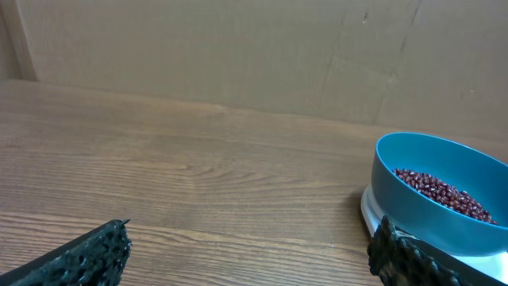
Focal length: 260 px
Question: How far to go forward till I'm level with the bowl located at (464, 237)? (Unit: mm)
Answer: 100 mm

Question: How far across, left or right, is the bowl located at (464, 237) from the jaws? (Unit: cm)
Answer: right 19.1 cm

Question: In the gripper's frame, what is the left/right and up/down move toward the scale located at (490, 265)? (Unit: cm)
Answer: right 25.8 cm / down 16.9 cm

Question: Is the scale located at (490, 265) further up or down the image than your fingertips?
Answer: down

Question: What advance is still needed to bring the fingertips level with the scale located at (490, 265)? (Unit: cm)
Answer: 12.2 cm

